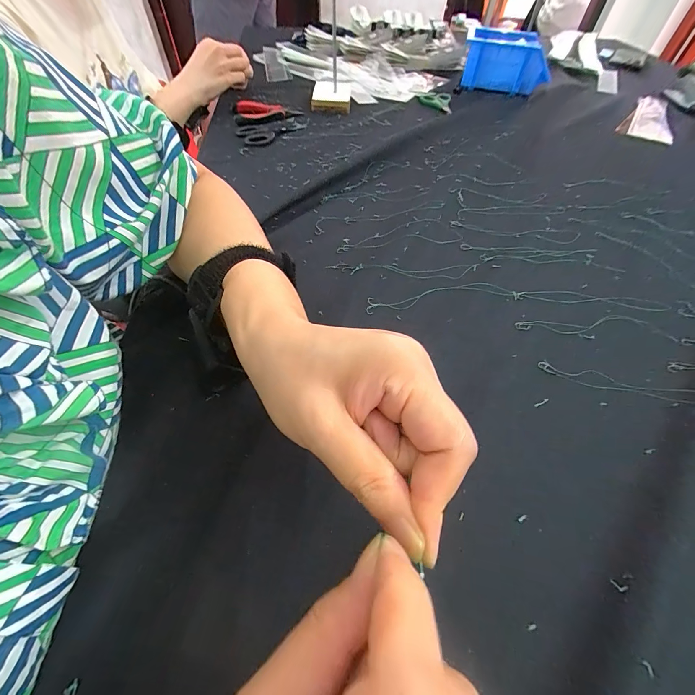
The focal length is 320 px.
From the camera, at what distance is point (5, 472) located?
14.3cm

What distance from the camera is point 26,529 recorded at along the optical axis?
14.1 cm

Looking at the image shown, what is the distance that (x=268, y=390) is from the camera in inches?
5.67

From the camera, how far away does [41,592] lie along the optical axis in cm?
14.5

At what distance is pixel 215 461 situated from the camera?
23.8 centimetres

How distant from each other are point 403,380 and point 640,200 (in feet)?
1.779

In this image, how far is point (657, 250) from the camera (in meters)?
0.384

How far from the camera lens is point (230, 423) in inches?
9.63

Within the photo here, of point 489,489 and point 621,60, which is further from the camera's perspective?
point 621,60

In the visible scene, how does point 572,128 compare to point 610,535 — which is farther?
point 572,128

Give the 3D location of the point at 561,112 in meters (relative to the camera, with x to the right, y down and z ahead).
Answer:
(0.395, -0.434, 0.590)

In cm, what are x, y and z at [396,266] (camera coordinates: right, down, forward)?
(5.1, -8.4, 33.3)

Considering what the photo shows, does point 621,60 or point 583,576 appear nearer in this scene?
point 583,576

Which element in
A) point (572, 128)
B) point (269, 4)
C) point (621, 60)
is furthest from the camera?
point (269, 4)

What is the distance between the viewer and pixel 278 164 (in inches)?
18.19

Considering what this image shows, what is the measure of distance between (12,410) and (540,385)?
1.094 feet

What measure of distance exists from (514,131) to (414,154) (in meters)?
0.180

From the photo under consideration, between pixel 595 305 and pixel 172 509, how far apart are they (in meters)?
0.416

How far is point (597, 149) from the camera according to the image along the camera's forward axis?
52.5 centimetres

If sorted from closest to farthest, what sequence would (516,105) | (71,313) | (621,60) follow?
1. (71,313)
2. (516,105)
3. (621,60)

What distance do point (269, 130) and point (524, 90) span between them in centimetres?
55.3

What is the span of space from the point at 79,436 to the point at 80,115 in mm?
176

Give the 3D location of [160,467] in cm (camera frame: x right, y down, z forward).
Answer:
(-13.3, 8.5, 22.7)
